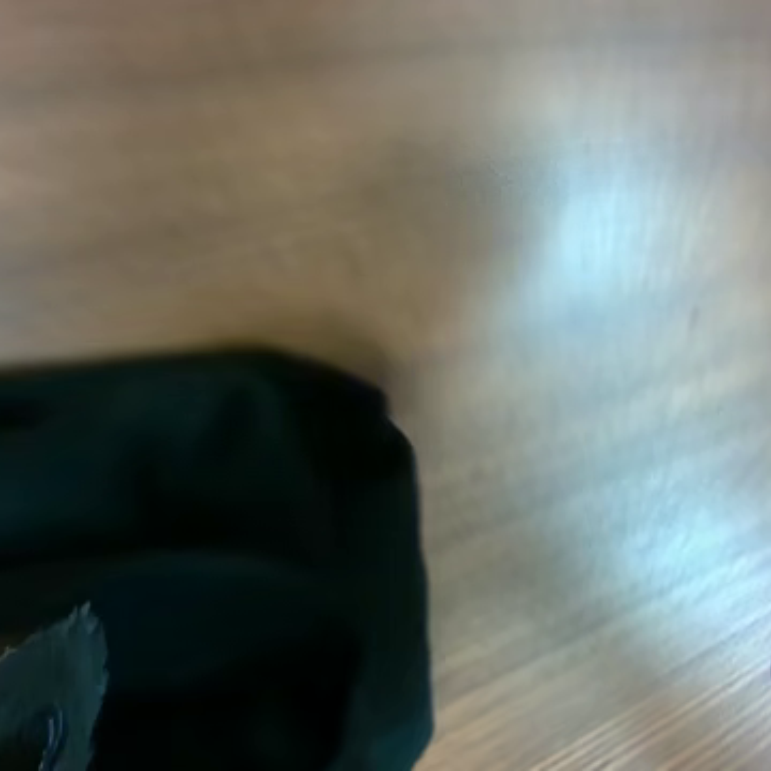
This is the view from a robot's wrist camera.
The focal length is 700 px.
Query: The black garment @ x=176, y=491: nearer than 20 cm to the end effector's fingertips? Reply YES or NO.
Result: YES
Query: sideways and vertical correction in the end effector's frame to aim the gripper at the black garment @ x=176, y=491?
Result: left by 8.2 cm; down by 4.9 cm
